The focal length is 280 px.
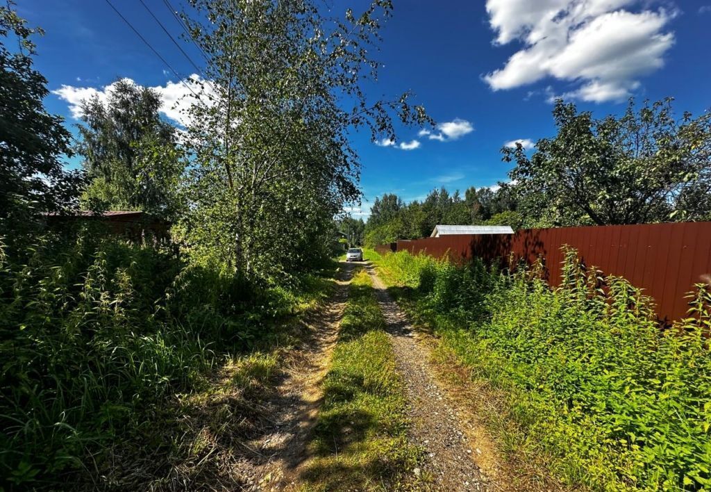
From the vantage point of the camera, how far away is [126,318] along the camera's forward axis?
3.27 meters

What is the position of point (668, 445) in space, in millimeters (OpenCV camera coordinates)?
(2338, 1489, 2061)

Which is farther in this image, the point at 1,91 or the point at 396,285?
the point at 396,285

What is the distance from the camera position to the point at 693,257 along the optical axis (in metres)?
3.05

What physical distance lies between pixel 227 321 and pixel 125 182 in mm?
22436

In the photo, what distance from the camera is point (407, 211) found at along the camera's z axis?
5409cm

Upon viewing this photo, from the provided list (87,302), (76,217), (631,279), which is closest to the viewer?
(87,302)

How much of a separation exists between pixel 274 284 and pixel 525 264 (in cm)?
609

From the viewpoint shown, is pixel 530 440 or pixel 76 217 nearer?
pixel 530 440

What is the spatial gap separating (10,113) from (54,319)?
12.6ft

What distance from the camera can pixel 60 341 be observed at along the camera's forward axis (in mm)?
2650

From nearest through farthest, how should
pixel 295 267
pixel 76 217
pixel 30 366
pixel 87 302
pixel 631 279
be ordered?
pixel 30 366 < pixel 87 302 < pixel 631 279 < pixel 76 217 < pixel 295 267

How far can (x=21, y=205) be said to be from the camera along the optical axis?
3.85 meters

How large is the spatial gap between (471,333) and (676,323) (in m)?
2.62

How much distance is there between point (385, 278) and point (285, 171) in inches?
378

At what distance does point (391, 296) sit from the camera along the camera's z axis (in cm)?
1000

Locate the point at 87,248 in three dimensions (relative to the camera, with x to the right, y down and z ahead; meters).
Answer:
(-3.93, 0.04, 4.04)

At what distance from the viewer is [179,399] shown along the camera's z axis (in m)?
2.90

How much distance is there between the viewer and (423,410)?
3.24 metres

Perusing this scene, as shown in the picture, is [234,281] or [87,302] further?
[234,281]

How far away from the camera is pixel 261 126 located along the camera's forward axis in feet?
19.2

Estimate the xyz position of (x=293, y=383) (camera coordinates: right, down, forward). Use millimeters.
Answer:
(-882, 1945, 3920)

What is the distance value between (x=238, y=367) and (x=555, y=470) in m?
3.64
